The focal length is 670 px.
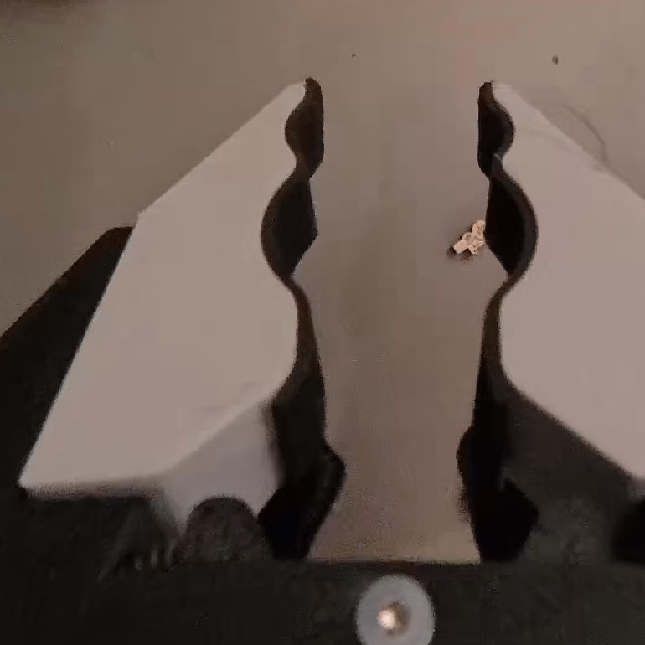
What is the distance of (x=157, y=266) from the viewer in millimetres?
89

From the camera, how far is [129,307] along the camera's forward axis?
85 millimetres

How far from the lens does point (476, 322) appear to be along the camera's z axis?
7.82 inches

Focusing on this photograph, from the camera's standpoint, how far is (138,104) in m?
0.19

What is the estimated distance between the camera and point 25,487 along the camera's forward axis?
2.80 inches

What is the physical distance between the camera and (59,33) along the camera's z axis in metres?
0.19

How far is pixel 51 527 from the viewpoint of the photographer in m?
0.07

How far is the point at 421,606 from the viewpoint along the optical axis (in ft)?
0.19
